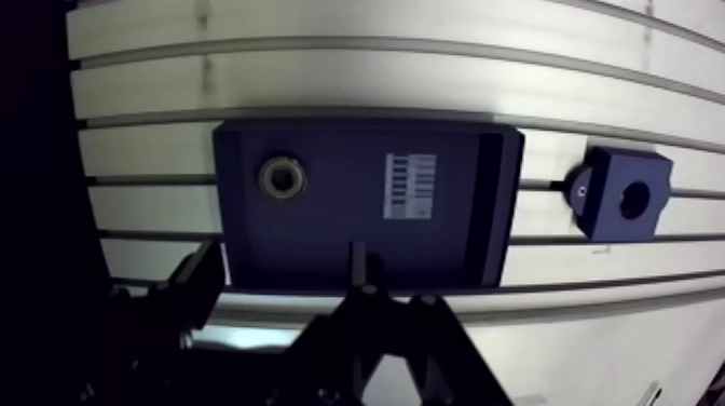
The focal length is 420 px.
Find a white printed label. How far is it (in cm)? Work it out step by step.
Pixel: (409, 168)
Edge pixels: (408, 218), (411, 154)
Size in the image = √((411 − 408)² + (218 − 154)²) = 64 px
True size ≈ 4.9 cm
Depth = focal length × true size ÷ size in the image = 420 × 4.9 ÷ 64 = 32.2 cm
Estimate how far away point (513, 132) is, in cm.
26.2
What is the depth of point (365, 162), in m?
0.29
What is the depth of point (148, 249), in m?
0.33
